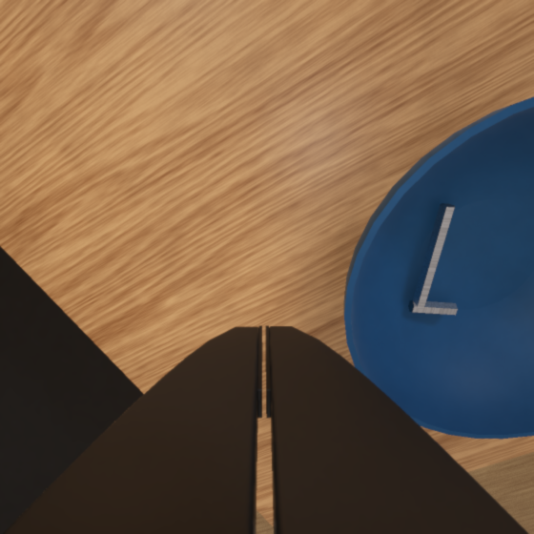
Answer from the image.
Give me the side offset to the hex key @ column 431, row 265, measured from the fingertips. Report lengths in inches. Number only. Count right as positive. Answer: +3.6
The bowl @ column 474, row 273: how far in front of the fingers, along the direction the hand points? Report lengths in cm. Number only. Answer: 9.3
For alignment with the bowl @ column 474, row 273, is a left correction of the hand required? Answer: no
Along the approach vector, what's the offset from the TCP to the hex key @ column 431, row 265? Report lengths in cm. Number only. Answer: 8.5
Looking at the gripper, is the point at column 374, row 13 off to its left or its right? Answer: right
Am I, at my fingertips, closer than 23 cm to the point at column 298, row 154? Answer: yes
